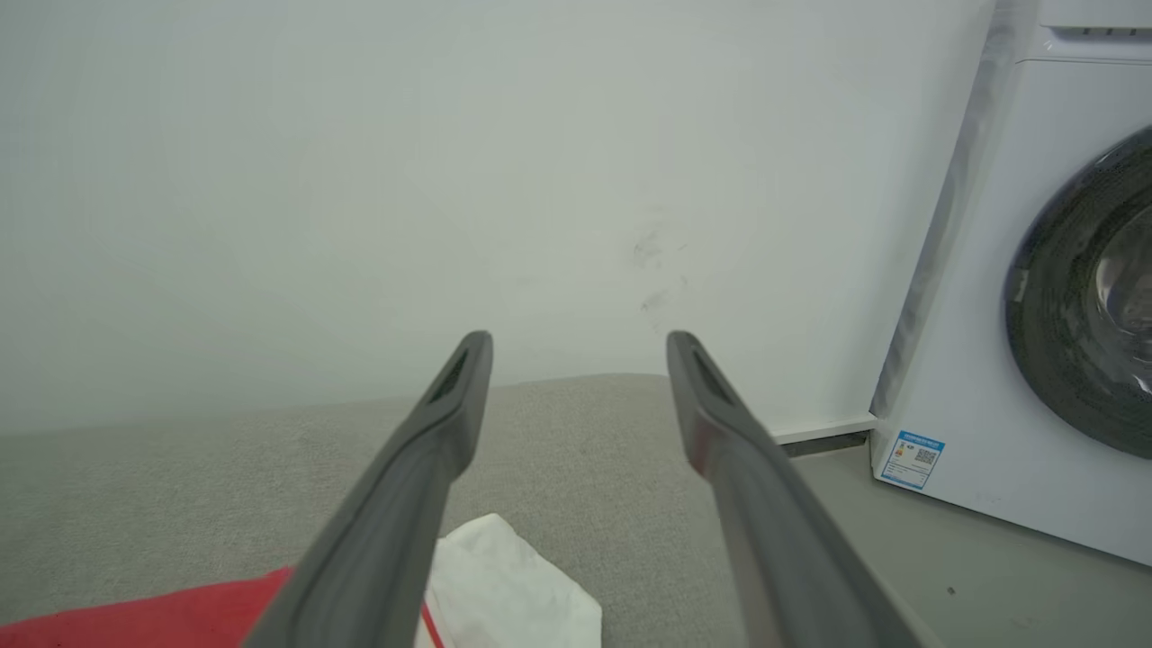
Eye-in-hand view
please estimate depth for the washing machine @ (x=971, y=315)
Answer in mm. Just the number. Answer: 678
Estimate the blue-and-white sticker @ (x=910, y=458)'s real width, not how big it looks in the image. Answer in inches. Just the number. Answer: 3.0
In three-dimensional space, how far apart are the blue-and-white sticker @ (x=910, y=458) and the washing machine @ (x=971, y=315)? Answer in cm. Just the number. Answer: 28.2
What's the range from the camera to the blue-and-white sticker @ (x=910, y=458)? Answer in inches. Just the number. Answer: 30.9
